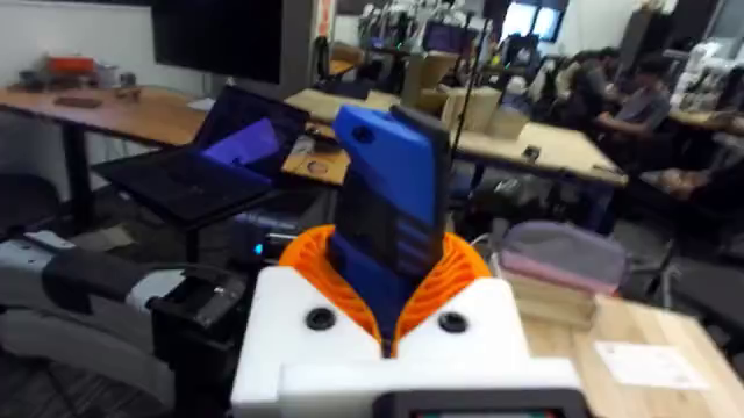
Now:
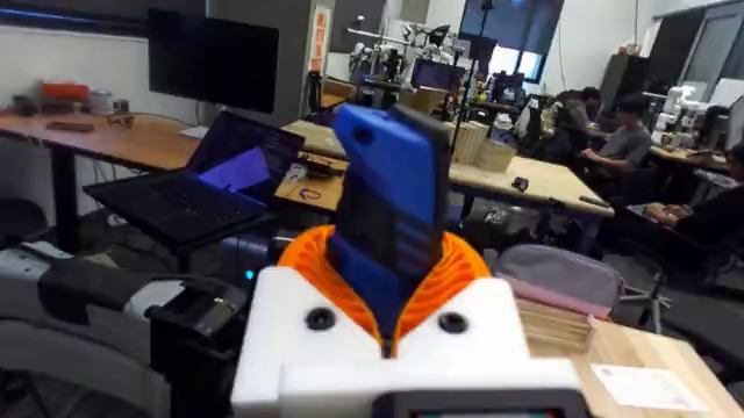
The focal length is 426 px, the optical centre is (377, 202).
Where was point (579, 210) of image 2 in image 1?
[591, 179]
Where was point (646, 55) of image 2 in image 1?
[670, 10]
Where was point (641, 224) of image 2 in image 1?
[654, 193]
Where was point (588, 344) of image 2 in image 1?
[593, 321]
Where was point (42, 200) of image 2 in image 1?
[54, 175]
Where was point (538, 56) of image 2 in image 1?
[556, 12]
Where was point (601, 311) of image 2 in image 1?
[608, 288]
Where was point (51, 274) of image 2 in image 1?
[54, 265]
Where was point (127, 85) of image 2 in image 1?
[132, 57]
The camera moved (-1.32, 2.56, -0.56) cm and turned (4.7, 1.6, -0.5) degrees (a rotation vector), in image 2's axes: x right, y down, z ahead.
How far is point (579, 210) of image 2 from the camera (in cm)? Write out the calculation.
Same point in image 1: (591, 179)
Lens distortion: small
Corrected for the turn = (591, 179) rotated by (-4.7, -1.6, 0.5) degrees = (576, 216)
Disparity in y = 216 - 210 = 6 px, too small to triangulate
Depth by eye ≈ 216.3 cm
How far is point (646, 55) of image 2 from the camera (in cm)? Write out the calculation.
Same point in image 1: (670, 10)
Lens distortion: small
Corrected for the turn = (670, 10) rotated by (-4.7, -1.6, 0.5) degrees = (645, 56)
Disparity in x = 645 - 646 = -1 px, too small to triangulate
Depth by eye ≈ 553.9 cm
